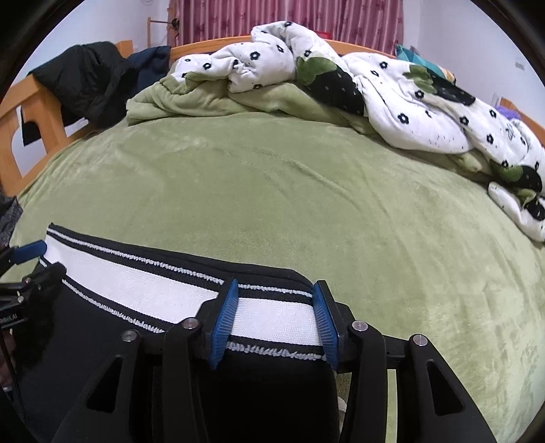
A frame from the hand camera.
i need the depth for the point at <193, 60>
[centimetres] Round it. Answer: Depth: 55 cm.
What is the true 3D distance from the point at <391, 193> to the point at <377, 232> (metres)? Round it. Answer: Estimated: 0.09 m.
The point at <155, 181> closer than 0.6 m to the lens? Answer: yes
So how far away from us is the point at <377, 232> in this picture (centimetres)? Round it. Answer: Roughly 21 cm.
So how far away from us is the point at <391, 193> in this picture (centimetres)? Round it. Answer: Close to 27 cm.
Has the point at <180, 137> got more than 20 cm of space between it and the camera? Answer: yes
